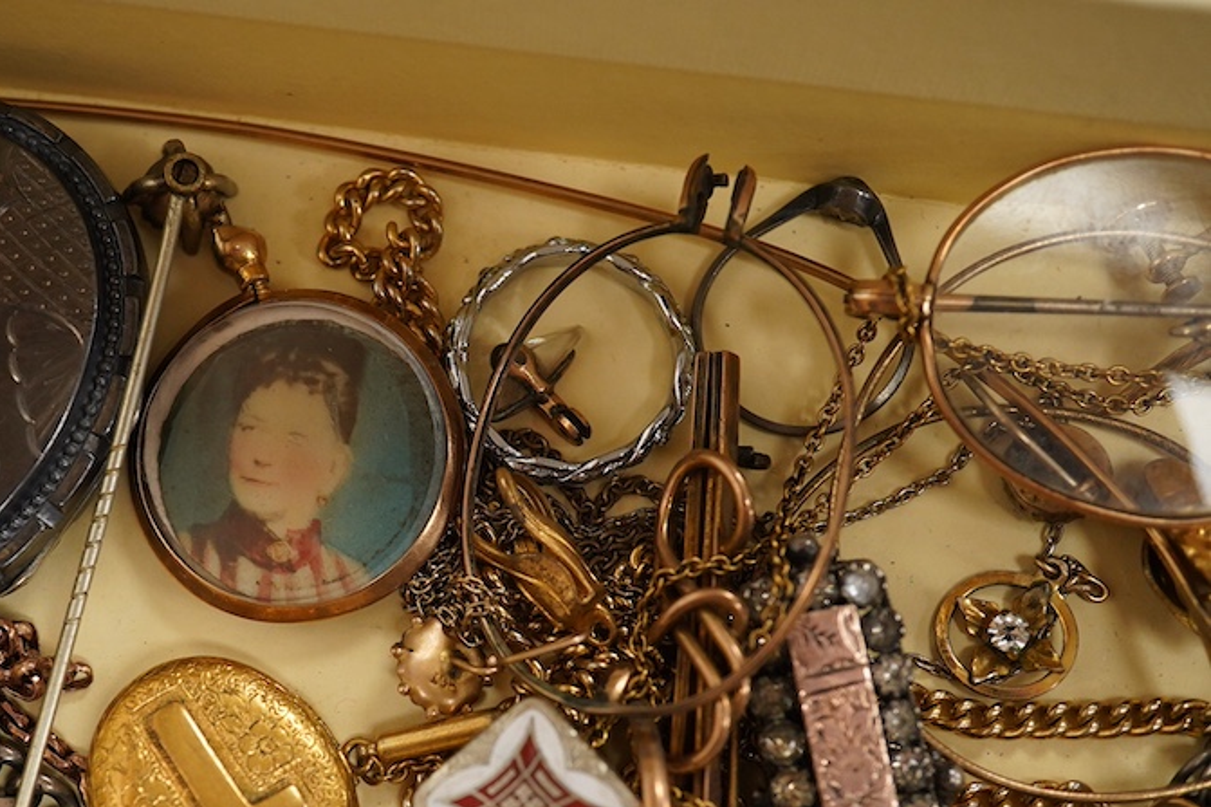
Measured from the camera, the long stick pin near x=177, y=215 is 19.6 centimeters away.
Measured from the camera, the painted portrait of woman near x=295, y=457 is 19.5 centimeters away.
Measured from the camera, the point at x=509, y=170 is 20.6 centimeters away.
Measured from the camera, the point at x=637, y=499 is 19.8 centimeters away.
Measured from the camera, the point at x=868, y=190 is 19.8 centimeters away.
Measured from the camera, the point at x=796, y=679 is 18.1 centimeters away.
